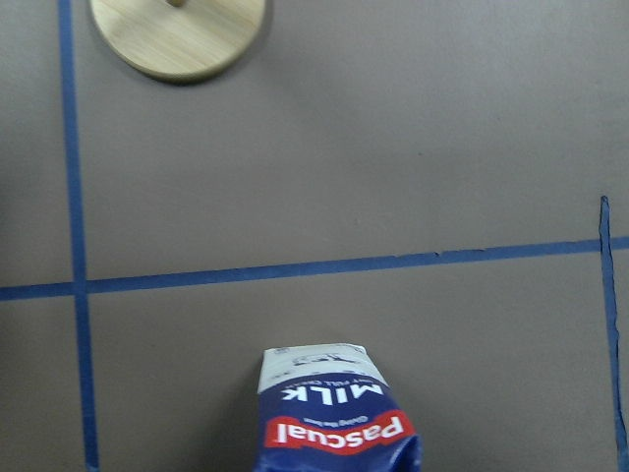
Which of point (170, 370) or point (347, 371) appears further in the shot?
point (170, 370)

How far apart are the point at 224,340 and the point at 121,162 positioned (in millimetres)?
153

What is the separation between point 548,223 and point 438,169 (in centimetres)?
9.7

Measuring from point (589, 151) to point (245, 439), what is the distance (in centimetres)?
34.6

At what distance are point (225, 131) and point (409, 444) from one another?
25.1 centimetres

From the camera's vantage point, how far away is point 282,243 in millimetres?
345

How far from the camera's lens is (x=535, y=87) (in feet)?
1.185

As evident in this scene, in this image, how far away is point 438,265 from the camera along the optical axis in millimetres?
352

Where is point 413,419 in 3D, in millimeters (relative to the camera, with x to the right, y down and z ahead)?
(74, 137, 346)

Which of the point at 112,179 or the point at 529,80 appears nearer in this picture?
the point at 112,179

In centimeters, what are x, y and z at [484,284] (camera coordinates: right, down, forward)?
(13.1, 3.5, 35.3)

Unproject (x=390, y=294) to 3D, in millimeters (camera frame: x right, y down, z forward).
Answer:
(58, 43, 348)

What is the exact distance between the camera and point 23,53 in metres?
0.339

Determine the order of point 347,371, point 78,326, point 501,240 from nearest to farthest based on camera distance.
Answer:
point 347,371 → point 78,326 → point 501,240

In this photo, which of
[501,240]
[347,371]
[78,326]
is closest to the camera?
[347,371]

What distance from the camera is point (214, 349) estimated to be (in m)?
0.339

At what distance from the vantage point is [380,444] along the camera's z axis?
194mm

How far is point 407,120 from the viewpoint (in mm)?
355

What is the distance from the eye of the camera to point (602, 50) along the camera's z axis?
0.366m

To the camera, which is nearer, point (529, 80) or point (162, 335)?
point (162, 335)

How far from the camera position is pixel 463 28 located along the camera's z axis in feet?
1.179

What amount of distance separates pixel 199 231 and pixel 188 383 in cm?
11.3

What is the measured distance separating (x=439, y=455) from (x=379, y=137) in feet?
0.810
